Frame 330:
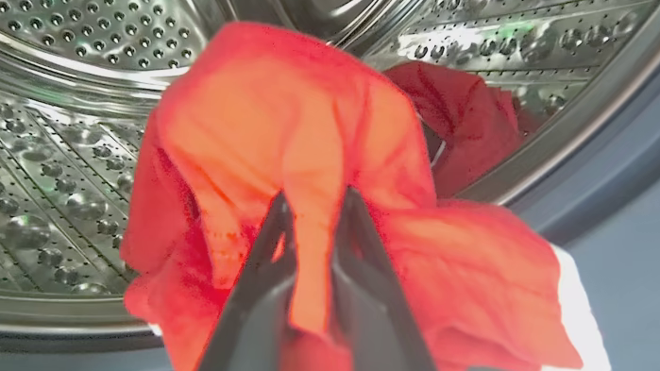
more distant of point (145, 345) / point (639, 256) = point (145, 345)
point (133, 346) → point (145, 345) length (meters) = 0.005
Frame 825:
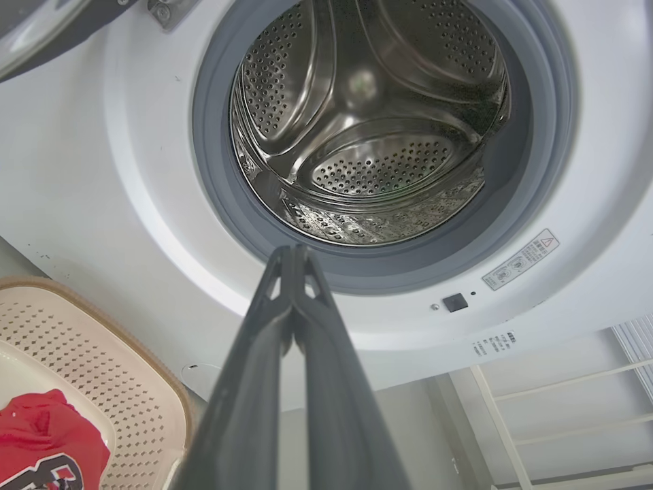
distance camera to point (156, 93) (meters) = 0.304
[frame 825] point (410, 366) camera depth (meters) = 0.456
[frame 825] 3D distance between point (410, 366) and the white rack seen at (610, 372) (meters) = 1.738
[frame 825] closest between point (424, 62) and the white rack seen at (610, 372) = point (424, 62)
